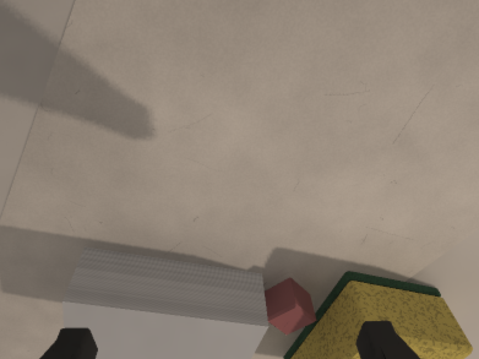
the block at pixel (289, 306) fingertip range:
8.0 centimetres
the sponge at pixel (335, 357) fingertip range:
10.2 centimetres
the spot at pixel (123, 174) fingertip range:
8.2 centimetres
